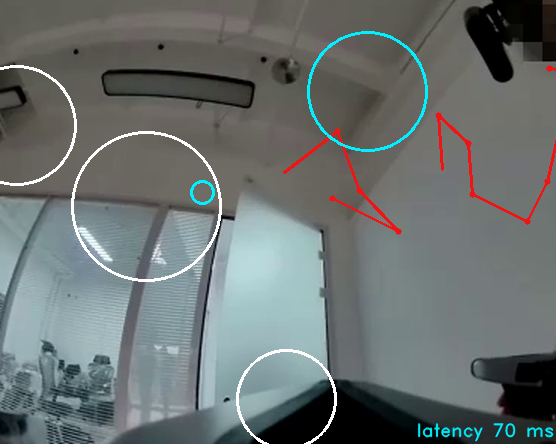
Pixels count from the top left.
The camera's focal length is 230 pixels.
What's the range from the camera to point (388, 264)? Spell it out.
One hundred thirty-two centimetres.
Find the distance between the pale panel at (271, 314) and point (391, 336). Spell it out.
Seventy-four centimetres.
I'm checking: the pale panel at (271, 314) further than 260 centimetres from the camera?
No.
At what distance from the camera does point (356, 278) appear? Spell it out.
One hundred seventy-two centimetres.
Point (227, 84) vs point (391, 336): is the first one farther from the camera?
Yes.
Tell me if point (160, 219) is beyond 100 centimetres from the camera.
Yes.
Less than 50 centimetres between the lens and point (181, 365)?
No.
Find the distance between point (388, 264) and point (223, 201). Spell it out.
One hundred forty-two centimetres.
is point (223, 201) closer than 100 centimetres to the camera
No.
